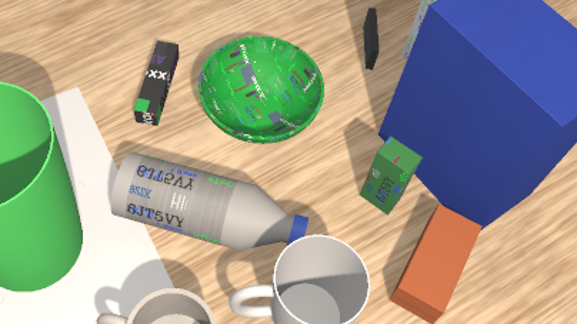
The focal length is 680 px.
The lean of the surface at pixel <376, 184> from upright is 0 degrees.
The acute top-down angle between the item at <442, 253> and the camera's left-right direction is 61 degrees.
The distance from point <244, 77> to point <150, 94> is 11cm.
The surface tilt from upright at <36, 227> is 2 degrees.
